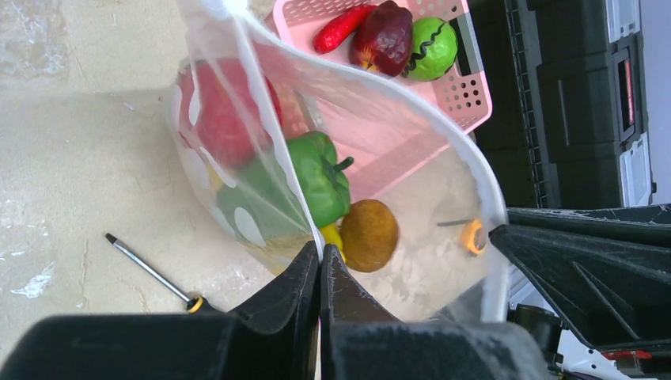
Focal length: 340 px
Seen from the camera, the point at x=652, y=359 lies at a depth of 16.4 centimetres.
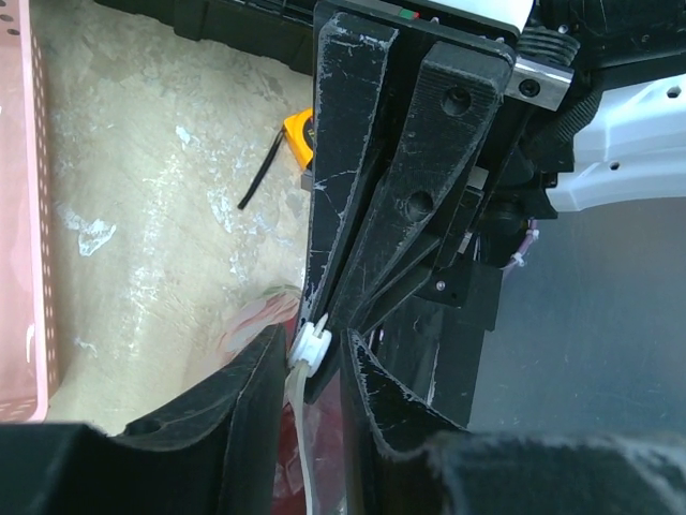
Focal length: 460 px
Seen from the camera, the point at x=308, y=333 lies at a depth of 14.9 centimetres.
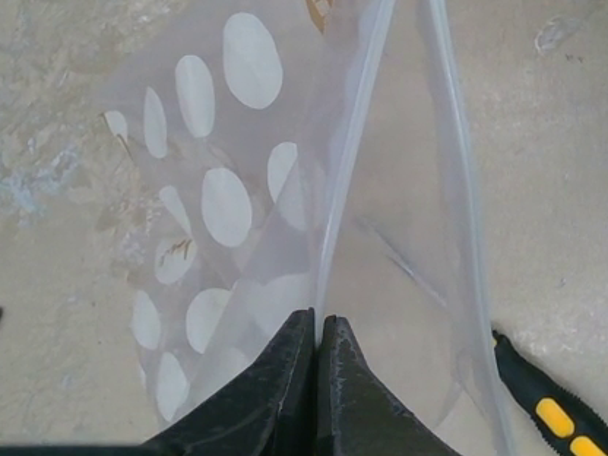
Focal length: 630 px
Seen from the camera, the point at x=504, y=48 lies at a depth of 32.7 centimetres.
